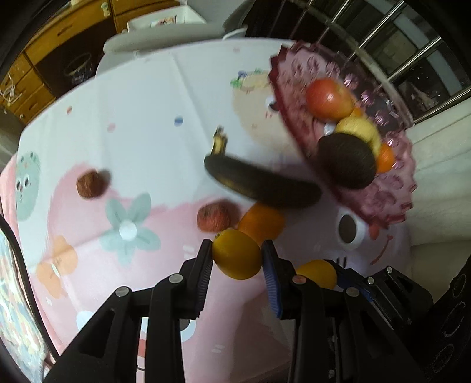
From the image, the width of the dark long fruit at (275, 190) is estimated at 2.7 centimeters.
Measured from the camera, the dark long fruit at (275, 190) is 14.9 centimeters away.
The estimated depth of the small brown rough-skinned fruit at (213, 218) from the camera is 15.7 centimeters.
